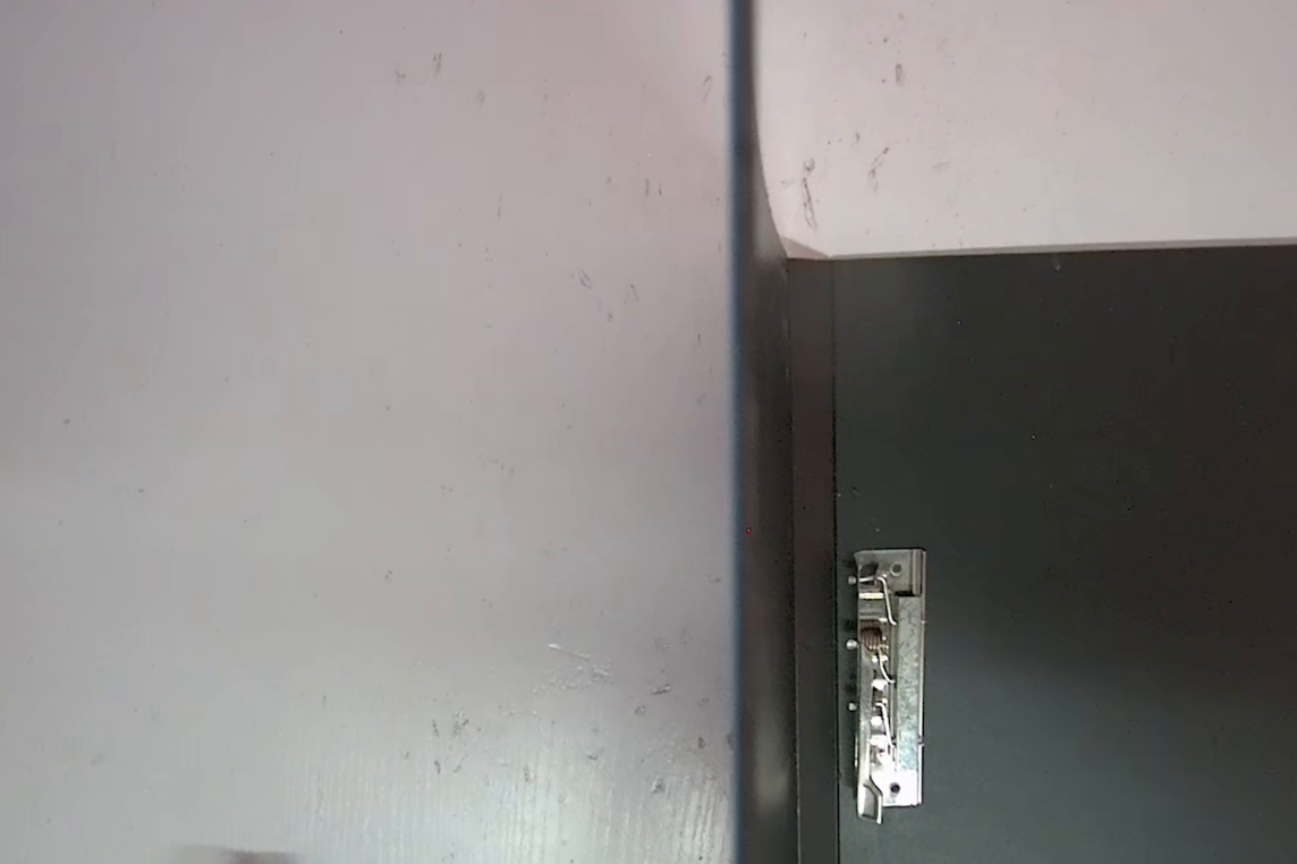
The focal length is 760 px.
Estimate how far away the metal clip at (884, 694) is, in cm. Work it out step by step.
Real size ~ 10.2 cm
Edges: (883, 810), (886, 550)
Apparent size = sqrt((886 - 883)**2 + (810 - 550)**2) = 260 px
Distance from the camera = focal length * real size / apparent size = 760 * 10.2 / 260 = 29.8 cm
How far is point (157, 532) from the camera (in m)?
0.29
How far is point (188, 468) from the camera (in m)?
0.28
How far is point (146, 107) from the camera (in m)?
0.27
